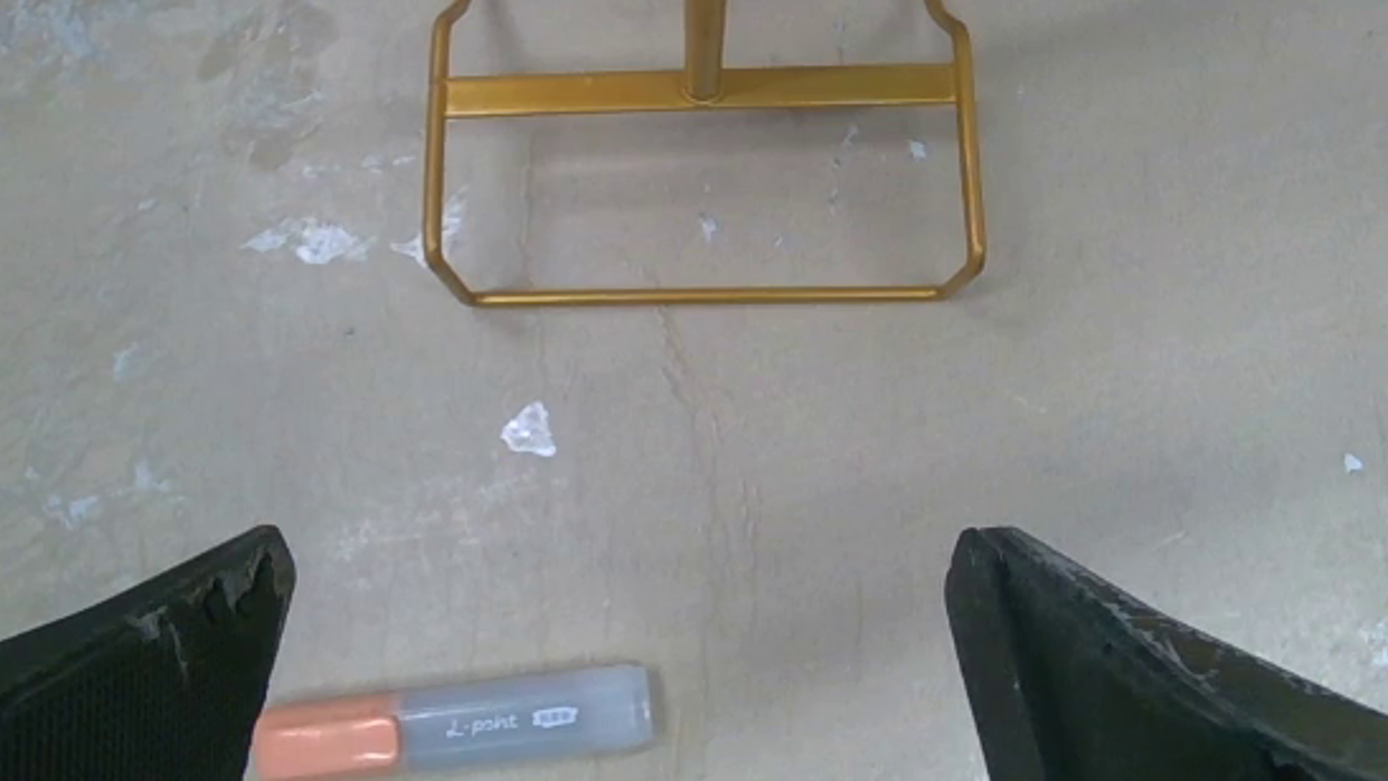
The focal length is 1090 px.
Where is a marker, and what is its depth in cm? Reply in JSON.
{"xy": [544, 716], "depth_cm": 31.5}
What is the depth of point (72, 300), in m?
0.349
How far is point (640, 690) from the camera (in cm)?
32.0
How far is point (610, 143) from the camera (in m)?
0.351
